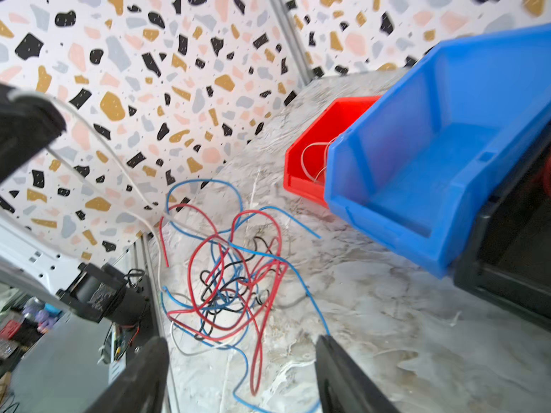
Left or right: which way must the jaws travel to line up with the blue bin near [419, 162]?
right
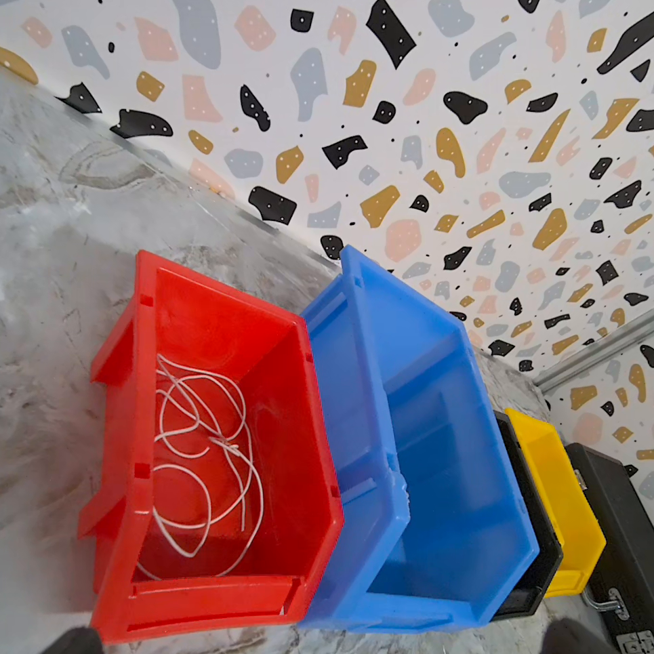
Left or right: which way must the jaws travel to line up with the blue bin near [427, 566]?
right
